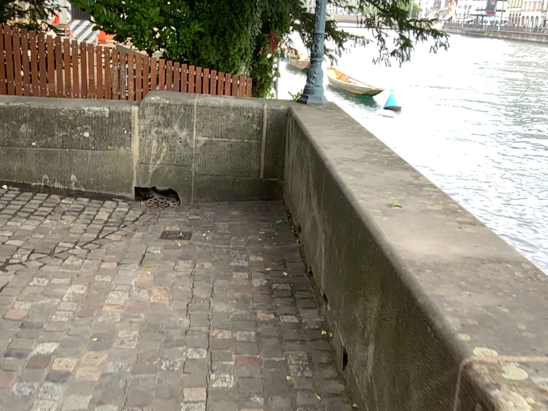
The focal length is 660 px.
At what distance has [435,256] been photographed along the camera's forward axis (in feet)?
6.65

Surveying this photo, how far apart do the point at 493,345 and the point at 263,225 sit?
10.8 feet

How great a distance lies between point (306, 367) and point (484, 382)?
145cm

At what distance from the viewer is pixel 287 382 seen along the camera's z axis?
8.57 ft

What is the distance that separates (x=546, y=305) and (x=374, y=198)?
1002 millimetres

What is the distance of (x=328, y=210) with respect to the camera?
3.20m

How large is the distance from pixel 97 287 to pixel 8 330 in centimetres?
60

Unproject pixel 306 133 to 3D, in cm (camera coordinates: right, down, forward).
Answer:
(20, -45, 413)

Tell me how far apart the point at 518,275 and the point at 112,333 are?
1757 millimetres

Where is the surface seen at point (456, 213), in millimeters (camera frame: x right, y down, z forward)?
(701, 31, 2533)

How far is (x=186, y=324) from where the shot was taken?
9.97 feet

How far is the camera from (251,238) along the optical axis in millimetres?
4422

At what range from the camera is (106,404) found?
7.73 feet

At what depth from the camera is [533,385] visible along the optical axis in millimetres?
1340

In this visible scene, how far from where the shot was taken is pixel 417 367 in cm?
174

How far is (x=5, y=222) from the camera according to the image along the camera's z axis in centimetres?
427

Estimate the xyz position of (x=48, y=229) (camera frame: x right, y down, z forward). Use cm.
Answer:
(-147, 15, 425)
